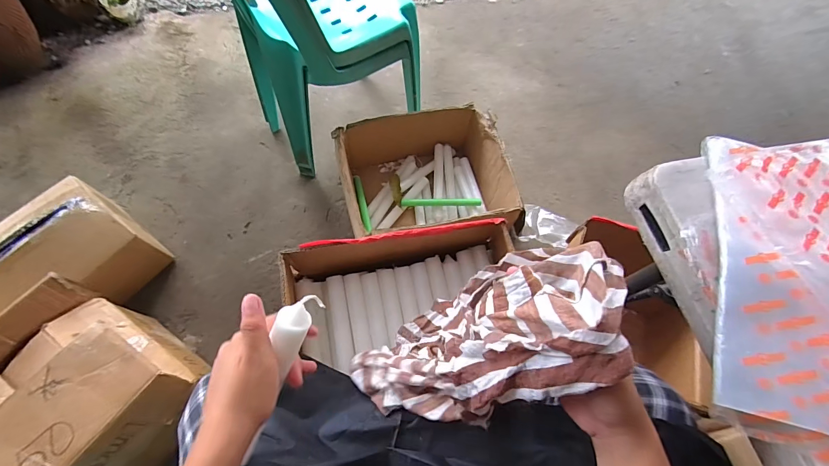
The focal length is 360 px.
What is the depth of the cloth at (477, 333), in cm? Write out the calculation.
Edge pixels: (350, 378), (627, 287)
Physical size ≈ 32.9 cm
Size in the image = sqrt((627 - 350)^2 + (378 - 287)^2) = 292 px
Depth = focal length * physical size / size in the image = 360 * 32.9 / 292 = 40.6 cm
